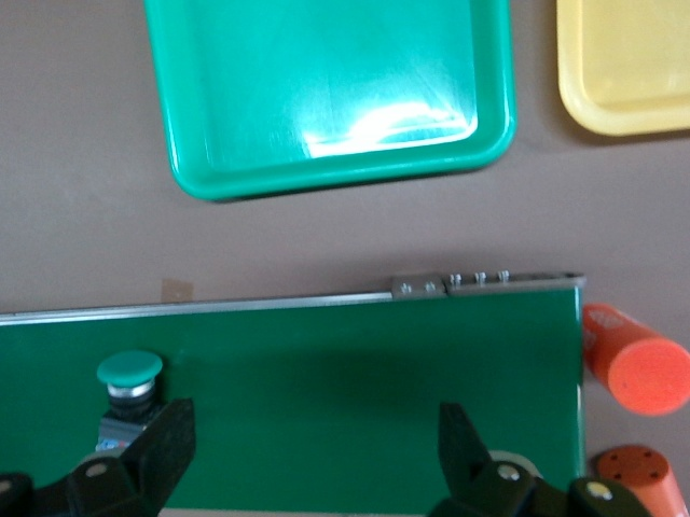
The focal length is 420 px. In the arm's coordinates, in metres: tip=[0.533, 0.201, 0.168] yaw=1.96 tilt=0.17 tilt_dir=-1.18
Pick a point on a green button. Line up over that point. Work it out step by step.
Green button: at (130, 368)
Going straight down, the gripper lands at: (357, 335)
Offset right in the image: about -0.152 m
Offset up in the image: about -0.025 m
Image right, in the arm's axes = (cos(yaw), sin(yaw)) = (cos(1.96), sin(1.96)) = (-0.379, 0.925)
Image up, in the arm's axes = (-sin(yaw), cos(yaw)) = (-0.925, -0.379)
Move = offset right * image right + offset up * image up = -0.152 * (-0.379, 0.925) + (-0.025) * (-0.925, -0.379) = (0.081, -0.131) m
Target = tip + move = (0.533, 0.201) + (0.081, -0.131) = (0.614, 0.070) m
Length of the move = sqrt(0.081^2 + (-0.131)^2) = 0.154 m
Already lined up (within 0.02 m)? 0.154 >= 0.02, so no
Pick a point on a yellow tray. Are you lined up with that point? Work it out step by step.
Yellow tray: at (623, 49)
Going straight down, the gripper lands at: (357, 335)
Offset right in the image: about 0.174 m
Offset up in the image: about 0.185 m
Image right, in the arm's axes = (cos(yaw), sin(yaw)) = (cos(1.96), sin(1.96)) = (-0.379, 0.925)
Image up, in the arm's axes = (-sin(yaw), cos(yaw)) = (-0.925, -0.379)
Move = offset right * image right + offset up * image up = 0.174 * (-0.379, 0.925) + 0.185 * (-0.925, -0.379) = (-0.237, 0.091) m
Target = tip + move = (0.533, 0.201) + (-0.237, 0.091) = (0.296, 0.292) m
Length of the move = sqrt((-0.237)^2 + 0.091^2) = 0.254 m
Lined up (within 0.02 m)? 0.254 >= 0.02, so no
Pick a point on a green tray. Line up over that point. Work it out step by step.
Green tray: at (295, 94)
Going straight down, the gripper lands at: (357, 335)
Offset right in the image: about -0.056 m
Offset up in the image: about 0.168 m
Image right, in the arm's axes = (cos(yaw), sin(yaw)) = (cos(1.96), sin(1.96)) = (-0.379, 0.925)
Image up, in the arm's axes = (-sin(yaw), cos(yaw)) = (-0.925, -0.379)
Move = offset right * image right + offset up * image up = -0.056 * (-0.379, 0.925) + 0.168 * (-0.925, -0.379) = (-0.134, -0.115) m
Target = tip + move = (0.533, 0.201) + (-0.134, -0.115) = (0.399, 0.086) m
Length of the move = sqrt((-0.134)^2 + (-0.115)^2) = 0.177 m
Already lined up (within 0.02 m)? 0.177 >= 0.02, so no
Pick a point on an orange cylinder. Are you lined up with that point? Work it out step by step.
Orange cylinder: at (643, 366)
Going straight down, the gripper lands at: (357, 335)
Offset right in the image: about 0.165 m
Offset up in the image: about -0.011 m
Image right, in the arm's axes = (cos(yaw), sin(yaw)) = (cos(1.96), sin(1.96)) = (-0.379, 0.925)
Image up, in the arm's axes = (-sin(yaw), cos(yaw)) = (-0.925, -0.379)
Move = offset right * image right + offset up * image up = 0.165 * (-0.379, 0.925) + (-0.011) * (-0.925, -0.379) = (-0.052, 0.157) m
Target = tip + move = (0.533, 0.201) + (-0.052, 0.157) = (0.481, 0.358) m
Length of the move = sqrt((-0.052)^2 + 0.157^2) = 0.165 m
Lined up (within 0.02 m)? 0.165 >= 0.02, so no
